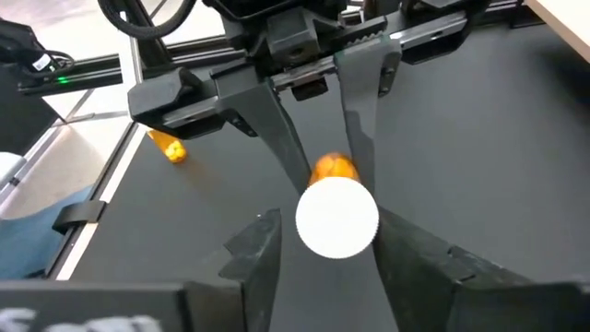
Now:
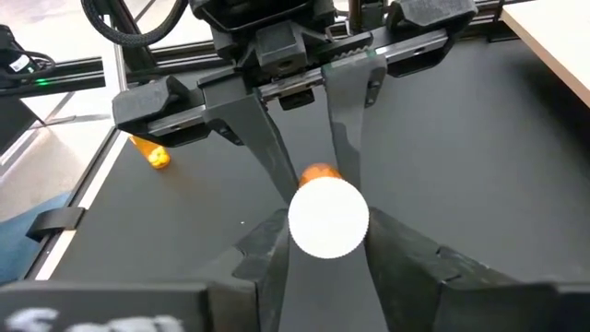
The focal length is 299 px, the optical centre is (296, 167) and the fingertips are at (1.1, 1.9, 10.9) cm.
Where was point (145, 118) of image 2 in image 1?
[159, 109]
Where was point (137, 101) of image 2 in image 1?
[152, 93]
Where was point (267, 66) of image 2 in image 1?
[278, 54]
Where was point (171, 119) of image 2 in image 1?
[185, 110]
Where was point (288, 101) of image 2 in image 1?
[301, 91]
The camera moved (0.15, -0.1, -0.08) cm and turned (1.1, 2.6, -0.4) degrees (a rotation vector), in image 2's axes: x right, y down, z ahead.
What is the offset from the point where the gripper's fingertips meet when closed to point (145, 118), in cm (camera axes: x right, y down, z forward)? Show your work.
Same point in image 1: (159, 109)
Lens distortion: small
With the camera's turn undone = (159, 109) rotated by (-1.1, -2.6, 0.4) degrees = (143, 113)
Shift in y = 113 − 118 = -5 px, too small to triangulate
Depth ≈ 15.8 cm
Right of the camera = (x − centre x) × depth / focal length = (145 − 296) × 15.8 / 299 = -8.0 cm
Down from the camera = (y − centre y) × depth / focal length = (118 − 167) × 15.8 / 299 = -2.6 cm
From the fingertips = (right, down, depth) − fingertips = (-8.0, -2.6, 15.8) − (1.1, 1.9, 10.9) = (-9.1, -4.5, 4.9) cm
Between the fingers? no
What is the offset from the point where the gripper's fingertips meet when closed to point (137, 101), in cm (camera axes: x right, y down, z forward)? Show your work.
Same point in image 1: (152, 93)
Lens distortion: small
With the camera's turn undone = (152, 93) rotated by (-1.1, -2.6, 0.4) degrees = (136, 96)
Shift in y = 96 − 101 = -5 px, too small to triangulate
Depth ≈ 14.4 cm
Right of the camera = (x − centre x) × depth / focal length = (137 − 296) × 14.4 / 299 = -7.7 cm
Down from the camera = (y − centre y) × depth / focal length = (101 − 167) × 14.4 / 299 = -3.2 cm
From the fingertips = (right, down, depth) − fingertips = (-7.7, -3.2, 14.4) − (1.1, 1.9, 10.9) = (-8.8, -5.1, 3.5) cm
Between the fingers? no
